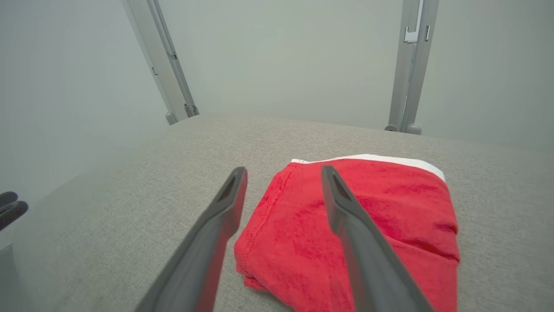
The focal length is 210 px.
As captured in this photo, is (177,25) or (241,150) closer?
(241,150)

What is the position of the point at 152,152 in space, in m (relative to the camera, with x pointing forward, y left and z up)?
(0.445, 0.264, 0.007)

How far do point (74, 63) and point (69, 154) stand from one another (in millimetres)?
333

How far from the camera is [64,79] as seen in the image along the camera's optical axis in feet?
2.33

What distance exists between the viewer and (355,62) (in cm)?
61.4

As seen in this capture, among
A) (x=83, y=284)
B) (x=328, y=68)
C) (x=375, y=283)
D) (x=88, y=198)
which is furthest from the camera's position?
(x=328, y=68)

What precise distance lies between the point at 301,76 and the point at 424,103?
1.236 ft

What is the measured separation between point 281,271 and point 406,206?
0.11 metres

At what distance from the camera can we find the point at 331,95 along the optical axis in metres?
0.71

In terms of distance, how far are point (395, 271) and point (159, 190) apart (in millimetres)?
341

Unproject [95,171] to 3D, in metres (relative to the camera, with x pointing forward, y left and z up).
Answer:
(0.427, 0.376, -0.033)

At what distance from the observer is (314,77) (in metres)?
0.71

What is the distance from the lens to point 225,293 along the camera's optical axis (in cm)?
18.5

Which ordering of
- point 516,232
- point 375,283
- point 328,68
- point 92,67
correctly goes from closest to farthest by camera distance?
point 375,283 → point 516,232 → point 328,68 → point 92,67

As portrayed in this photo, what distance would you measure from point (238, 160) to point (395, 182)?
23.5cm

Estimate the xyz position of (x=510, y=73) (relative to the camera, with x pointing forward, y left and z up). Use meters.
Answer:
(0.454, -0.524, 0.186)

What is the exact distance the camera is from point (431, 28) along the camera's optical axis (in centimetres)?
49.2

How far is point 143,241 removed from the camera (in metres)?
0.25

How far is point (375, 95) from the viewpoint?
2.077 feet

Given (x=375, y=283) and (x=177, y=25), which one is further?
(x=177, y=25)

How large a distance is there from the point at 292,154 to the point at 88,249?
0.995 ft

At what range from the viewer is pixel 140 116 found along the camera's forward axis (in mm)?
974

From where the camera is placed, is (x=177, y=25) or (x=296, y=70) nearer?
(x=296, y=70)
